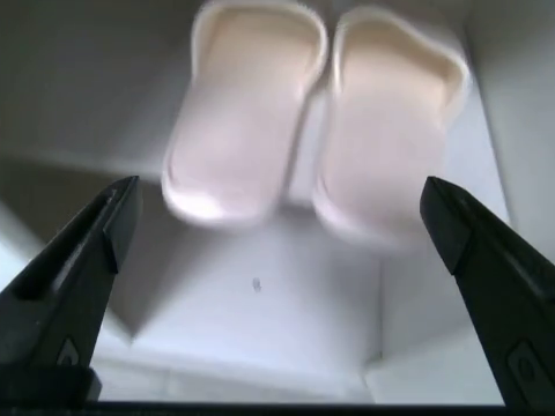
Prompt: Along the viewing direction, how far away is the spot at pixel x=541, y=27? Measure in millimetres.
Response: 238 millimetres

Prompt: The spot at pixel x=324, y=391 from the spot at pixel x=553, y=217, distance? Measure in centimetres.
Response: 25.6 centimetres

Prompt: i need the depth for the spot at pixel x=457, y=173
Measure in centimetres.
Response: 24.1 centimetres

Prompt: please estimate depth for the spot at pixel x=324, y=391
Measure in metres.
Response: 0.364 metres

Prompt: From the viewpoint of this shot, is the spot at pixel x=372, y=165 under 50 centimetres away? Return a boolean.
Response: True

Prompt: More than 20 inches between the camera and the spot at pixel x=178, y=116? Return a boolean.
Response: False

